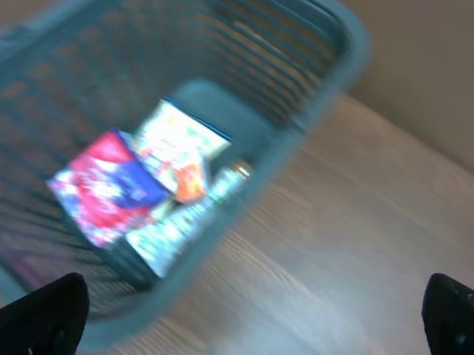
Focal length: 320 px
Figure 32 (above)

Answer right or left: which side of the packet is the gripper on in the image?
Right.

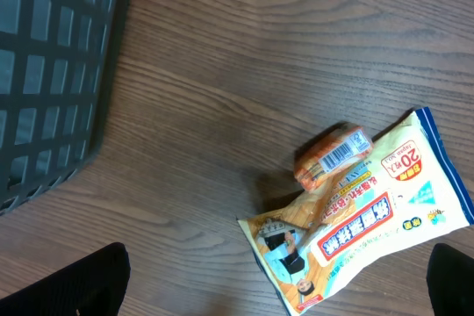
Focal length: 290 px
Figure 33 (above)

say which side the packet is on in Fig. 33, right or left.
Right.

